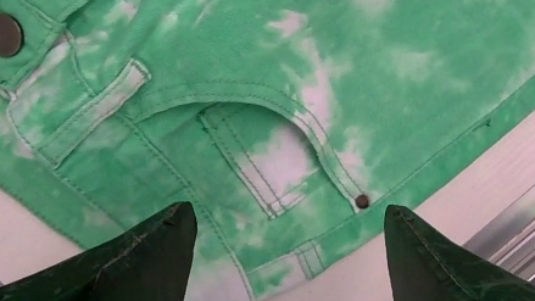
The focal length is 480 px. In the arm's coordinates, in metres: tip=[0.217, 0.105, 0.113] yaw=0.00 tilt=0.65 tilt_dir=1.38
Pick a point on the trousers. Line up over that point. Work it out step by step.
Trousers: pixel (351, 12)
Where the gripper would land: (272, 158)
Offset right in the image ~ 0.037 m
Offset up in the image ~ 0.066 m
Image right, in the arm's axes = (cos(yaw), sin(yaw)) = (cos(0.00), sin(0.00)) = (1.000, 0.000)
Image up, in the arm's axes = (-sin(yaw), cos(yaw)) = (0.000, 1.000)
Move = offset right * image right + offset up * image up = 0.037 * (1.000, 0.000) + 0.066 * (0.000, 1.000) = (0.037, 0.066) m
New position = tip + move = (0.217, 0.105) + (0.037, 0.066) = (0.254, 0.171) m
Length of the move = sqrt(0.037**2 + 0.066**2) = 0.076 m
Lined up before moving (within 0.02 m)? 0.076 >= 0.02, so no
